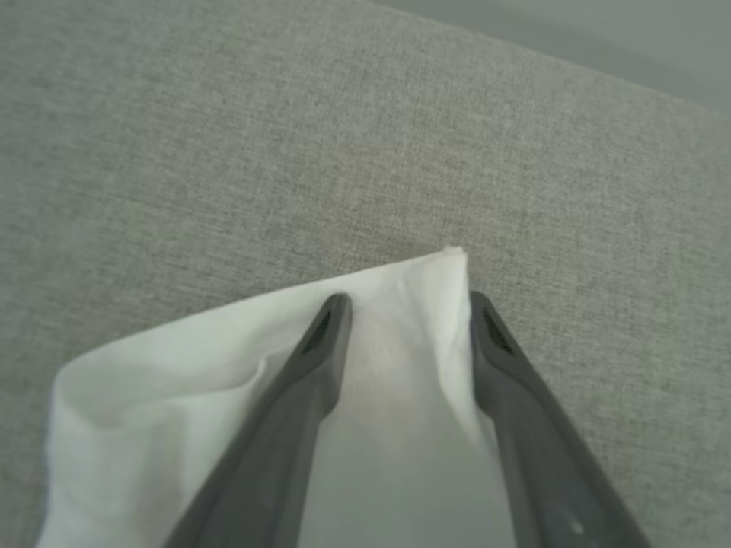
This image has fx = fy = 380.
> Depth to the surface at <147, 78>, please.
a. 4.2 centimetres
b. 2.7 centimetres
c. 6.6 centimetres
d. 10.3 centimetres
d
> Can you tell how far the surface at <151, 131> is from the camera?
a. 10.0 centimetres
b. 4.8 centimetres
a
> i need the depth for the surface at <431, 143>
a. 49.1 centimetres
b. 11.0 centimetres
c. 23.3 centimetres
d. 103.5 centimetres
b
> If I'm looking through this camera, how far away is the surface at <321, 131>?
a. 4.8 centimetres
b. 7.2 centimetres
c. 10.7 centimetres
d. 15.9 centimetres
c
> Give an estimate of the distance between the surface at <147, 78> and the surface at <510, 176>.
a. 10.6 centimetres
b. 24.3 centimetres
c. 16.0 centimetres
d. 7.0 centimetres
a
